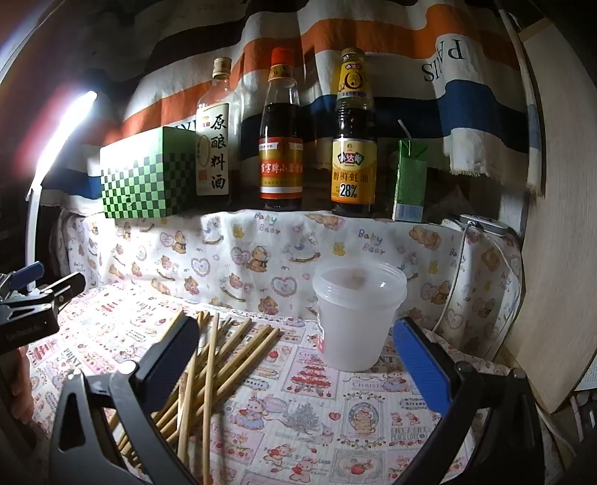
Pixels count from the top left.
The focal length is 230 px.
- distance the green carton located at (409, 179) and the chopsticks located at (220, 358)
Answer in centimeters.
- Looks like 31.5 cm.
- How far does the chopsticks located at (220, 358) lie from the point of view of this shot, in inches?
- About 9.0 in from the camera.
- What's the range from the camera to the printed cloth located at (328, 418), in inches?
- Roughly 6.4 in from the viewpoint.
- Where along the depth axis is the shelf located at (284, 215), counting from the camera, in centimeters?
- It's about 28.8 cm away.
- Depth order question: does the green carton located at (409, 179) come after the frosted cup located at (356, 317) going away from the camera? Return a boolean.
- True
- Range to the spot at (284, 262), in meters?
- The depth is 0.302 m.
